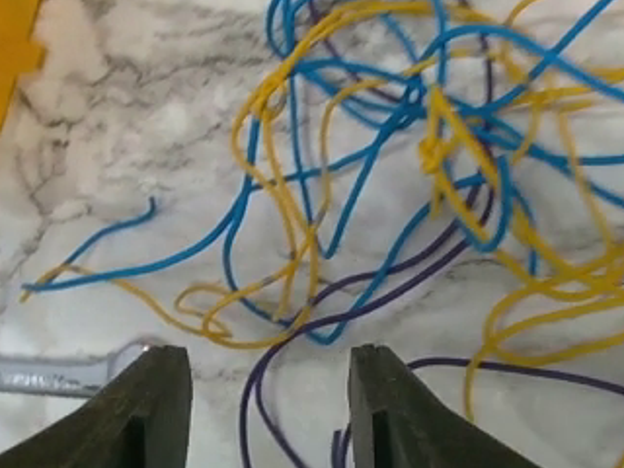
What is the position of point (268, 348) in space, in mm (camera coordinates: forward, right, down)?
(222, -13, 33)

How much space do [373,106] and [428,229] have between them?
0.035 meters

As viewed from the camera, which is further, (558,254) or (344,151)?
(344,151)

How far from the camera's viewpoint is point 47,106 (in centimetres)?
25.2

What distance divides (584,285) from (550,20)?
62 millimetres

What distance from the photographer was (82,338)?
0.836 feet

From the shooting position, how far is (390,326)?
204 mm

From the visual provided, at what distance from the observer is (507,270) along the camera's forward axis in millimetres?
189

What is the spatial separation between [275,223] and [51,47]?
99 millimetres

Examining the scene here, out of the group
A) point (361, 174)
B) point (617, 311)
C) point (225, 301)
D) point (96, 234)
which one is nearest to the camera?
point (617, 311)

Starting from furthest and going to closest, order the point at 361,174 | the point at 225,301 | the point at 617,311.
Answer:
1. the point at 225,301
2. the point at 361,174
3. the point at 617,311

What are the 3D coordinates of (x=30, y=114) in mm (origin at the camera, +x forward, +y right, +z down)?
(256, -94, -40)

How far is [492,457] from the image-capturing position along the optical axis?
0.289ft

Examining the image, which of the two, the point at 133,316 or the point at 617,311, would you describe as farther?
the point at 133,316

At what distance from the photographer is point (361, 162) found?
204 millimetres

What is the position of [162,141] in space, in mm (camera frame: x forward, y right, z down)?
(233, -45, -28)

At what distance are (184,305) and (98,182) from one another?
0.162 feet

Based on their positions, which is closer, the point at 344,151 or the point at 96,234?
the point at 344,151

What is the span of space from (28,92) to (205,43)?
0.072 meters

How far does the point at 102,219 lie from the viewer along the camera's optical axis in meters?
0.246

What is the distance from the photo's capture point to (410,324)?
7.96 inches

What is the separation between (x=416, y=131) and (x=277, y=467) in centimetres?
10.6

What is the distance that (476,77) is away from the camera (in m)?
0.188
